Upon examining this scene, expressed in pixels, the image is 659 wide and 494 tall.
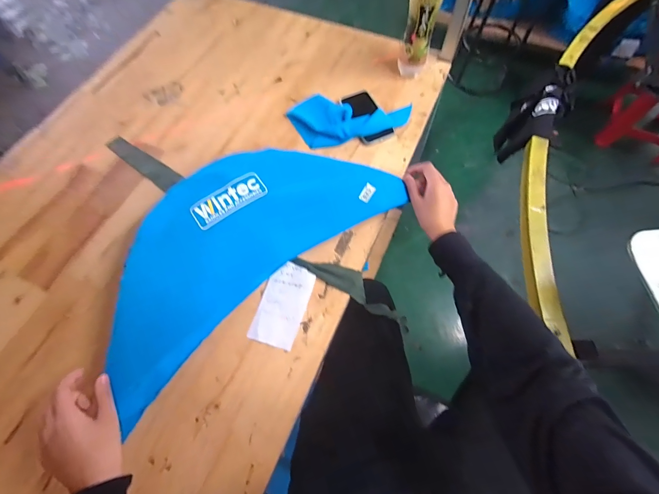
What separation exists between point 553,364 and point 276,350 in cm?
37.2

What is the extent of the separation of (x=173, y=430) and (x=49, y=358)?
24.5 centimetres

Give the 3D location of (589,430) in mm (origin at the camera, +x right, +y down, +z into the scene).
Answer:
(248, 175, 299)

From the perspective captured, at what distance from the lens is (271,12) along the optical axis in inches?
33.69

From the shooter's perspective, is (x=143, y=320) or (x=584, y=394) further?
(x=143, y=320)

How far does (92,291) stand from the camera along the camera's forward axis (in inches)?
21.79

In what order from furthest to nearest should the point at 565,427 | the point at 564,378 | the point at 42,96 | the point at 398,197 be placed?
1. the point at 42,96
2. the point at 398,197
3. the point at 564,378
4. the point at 565,427

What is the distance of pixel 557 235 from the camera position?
1374 mm

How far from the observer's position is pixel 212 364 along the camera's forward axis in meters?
0.488

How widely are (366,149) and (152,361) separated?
54.1cm

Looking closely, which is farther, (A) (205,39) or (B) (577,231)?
(B) (577,231)

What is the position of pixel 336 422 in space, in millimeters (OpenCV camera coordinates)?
(11, 299, 532)

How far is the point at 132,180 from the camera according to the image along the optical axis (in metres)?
0.639

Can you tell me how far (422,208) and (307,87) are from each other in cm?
43.9

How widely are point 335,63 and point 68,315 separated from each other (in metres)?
0.766

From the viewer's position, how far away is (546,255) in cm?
67.4

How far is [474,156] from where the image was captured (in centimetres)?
154.9

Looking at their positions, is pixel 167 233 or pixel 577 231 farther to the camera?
pixel 577 231

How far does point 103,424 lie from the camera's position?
0.388m

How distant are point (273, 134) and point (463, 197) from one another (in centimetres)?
122.0

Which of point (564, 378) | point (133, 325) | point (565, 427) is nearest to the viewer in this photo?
point (565, 427)

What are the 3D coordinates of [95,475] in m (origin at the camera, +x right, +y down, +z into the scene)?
(-0.271, 0.264, 0.362)

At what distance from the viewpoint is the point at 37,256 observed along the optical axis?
1.887 feet
